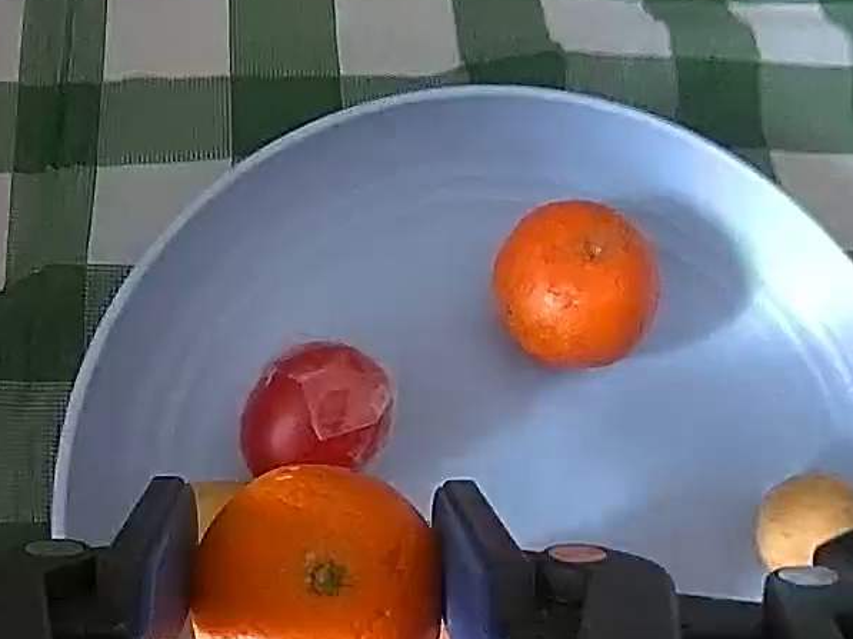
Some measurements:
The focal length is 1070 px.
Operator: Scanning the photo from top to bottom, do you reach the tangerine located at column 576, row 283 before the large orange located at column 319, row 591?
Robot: Yes
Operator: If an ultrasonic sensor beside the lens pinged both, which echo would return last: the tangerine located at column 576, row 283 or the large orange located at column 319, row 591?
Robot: The tangerine
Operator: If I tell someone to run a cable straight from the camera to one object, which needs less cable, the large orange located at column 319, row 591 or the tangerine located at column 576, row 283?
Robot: The large orange
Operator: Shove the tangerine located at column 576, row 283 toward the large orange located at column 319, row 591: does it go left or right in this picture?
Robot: Left
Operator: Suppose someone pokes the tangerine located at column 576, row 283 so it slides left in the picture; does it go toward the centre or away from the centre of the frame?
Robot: Toward the centre
